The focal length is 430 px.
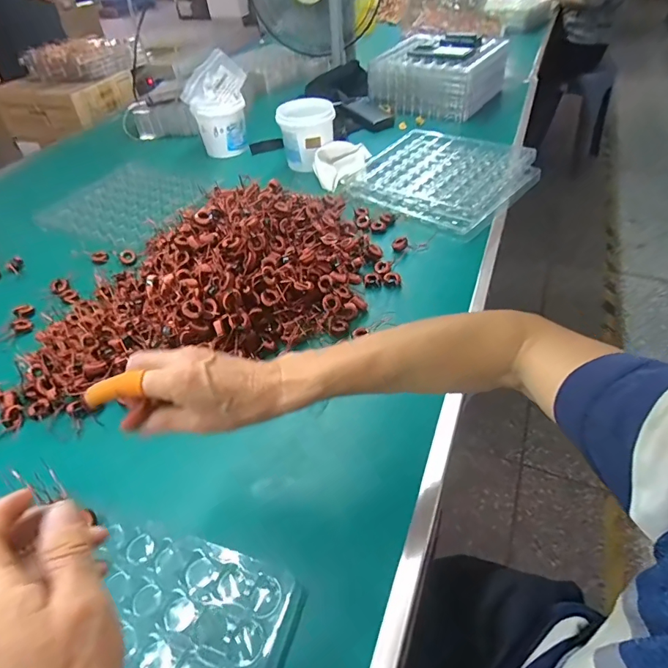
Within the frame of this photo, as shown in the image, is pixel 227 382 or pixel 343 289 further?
pixel 343 289

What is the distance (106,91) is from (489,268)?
1.489 meters

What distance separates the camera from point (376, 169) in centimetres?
90.8

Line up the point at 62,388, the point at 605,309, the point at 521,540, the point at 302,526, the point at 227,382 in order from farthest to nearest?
the point at 605,309 → the point at 521,540 → the point at 62,388 → the point at 302,526 → the point at 227,382

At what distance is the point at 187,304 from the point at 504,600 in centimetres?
48.8

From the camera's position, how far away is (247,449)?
1.555ft

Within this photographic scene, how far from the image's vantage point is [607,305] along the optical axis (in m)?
1.569

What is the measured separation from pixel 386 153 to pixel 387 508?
29.48 inches

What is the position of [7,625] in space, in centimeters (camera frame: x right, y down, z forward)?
(-15.2, 13.6, 20.2)

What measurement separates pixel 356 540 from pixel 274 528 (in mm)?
87

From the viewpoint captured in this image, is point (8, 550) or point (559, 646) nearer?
point (8, 550)

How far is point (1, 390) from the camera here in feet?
1.850

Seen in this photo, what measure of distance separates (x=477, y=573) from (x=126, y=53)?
1798mm

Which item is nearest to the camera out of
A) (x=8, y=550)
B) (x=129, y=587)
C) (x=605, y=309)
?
(x=8, y=550)

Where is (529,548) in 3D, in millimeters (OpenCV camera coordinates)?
(473, 519, 1048)

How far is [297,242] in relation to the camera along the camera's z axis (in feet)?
2.233

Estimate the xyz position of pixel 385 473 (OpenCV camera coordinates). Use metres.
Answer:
(0.056, 0.151, 0.468)

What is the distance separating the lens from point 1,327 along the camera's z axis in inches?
26.22

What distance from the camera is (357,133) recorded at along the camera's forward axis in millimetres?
1148

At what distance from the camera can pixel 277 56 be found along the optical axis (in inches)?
59.47

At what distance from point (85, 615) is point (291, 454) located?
27.4 centimetres

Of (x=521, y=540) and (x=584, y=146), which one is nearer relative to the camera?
(x=521, y=540)

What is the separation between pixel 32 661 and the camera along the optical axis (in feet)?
0.650
